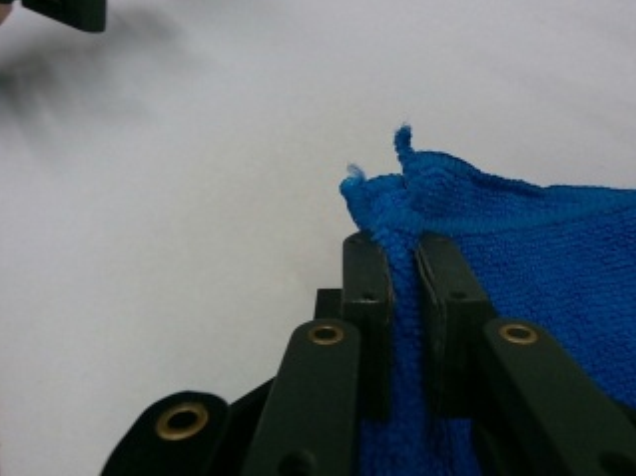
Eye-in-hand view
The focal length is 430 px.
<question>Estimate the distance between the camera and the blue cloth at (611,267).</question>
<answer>107 mm</answer>
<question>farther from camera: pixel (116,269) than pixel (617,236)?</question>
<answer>yes</answer>
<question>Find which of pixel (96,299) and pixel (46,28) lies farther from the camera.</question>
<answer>pixel (46,28)</answer>
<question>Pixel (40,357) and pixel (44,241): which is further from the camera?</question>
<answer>pixel (44,241)</answer>
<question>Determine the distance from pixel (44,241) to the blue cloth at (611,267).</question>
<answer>249 mm</answer>
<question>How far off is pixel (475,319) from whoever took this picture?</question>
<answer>72 mm</answer>
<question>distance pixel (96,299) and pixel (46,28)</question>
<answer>304 mm</answer>
